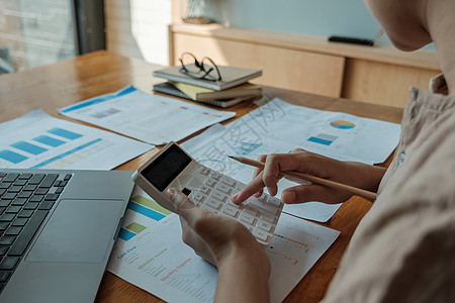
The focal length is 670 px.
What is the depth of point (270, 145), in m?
1.190
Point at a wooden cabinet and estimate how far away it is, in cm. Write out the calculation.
Pixel: (308, 62)
Endpoints: (169, 37), (440, 72)
Size in the image = √((440 − 169)² + (72 − 37)²) = 273 px
Physical size ≈ 85.6 cm
Depth = focal length × physical size ÷ size in the image = 670 × 85.6 ÷ 273 = 210.1 cm
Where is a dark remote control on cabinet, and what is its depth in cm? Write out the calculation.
Pixel: (351, 40)
Endpoints: (329, 37), (373, 42)
Size in the image = √((373 − 329)² + (42 − 37)²) = 44 px
Physical size ≈ 14.2 cm
Depth = focal length × physical size ÷ size in the image = 670 × 14.2 ÷ 44 = 216.2 cm
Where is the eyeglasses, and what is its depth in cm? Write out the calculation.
Pixel: (199, 68)
Endpoints: (179, 60), (220, 76)
Size in the image = √((220 − 179)² + (76 − 60)²) = 44 px
Physical size ≈ 9.5 cm
Depth = focal length × physical size ÷ size in the image = 670 × 9.5 ÷ 44 = 144.7 cm
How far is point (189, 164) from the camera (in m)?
0.988
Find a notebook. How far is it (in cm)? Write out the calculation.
Pixel: (214, 85)
Endpoints: (154, 75), (260, 75)
Size in the image = 260 − 154 = 106 px
Physical size ≈ 22.2 cm
Depth = focal length × physical size ÷ size in the image = 670 × 22.2 ÷ 106 = 140.3 cm
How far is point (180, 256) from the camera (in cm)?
92.1
